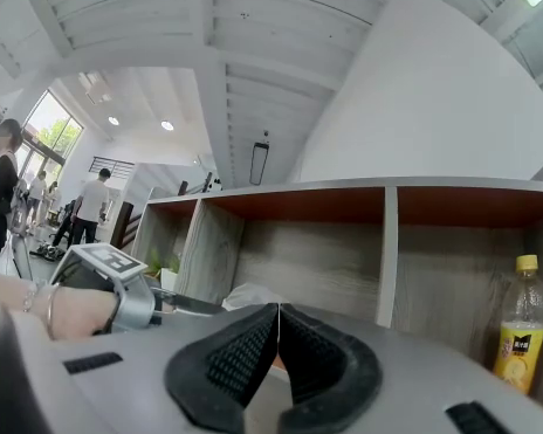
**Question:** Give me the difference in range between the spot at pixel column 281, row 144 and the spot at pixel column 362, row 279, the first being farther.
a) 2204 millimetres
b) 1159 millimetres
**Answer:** a

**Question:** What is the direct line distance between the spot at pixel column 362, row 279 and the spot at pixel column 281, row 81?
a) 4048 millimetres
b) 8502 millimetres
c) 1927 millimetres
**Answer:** c

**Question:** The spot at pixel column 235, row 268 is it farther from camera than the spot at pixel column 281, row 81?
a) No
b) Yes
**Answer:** a

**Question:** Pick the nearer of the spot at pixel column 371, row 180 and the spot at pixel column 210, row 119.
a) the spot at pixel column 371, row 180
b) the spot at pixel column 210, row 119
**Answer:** a

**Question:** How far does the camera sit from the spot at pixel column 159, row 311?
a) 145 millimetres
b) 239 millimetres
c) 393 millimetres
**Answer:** a

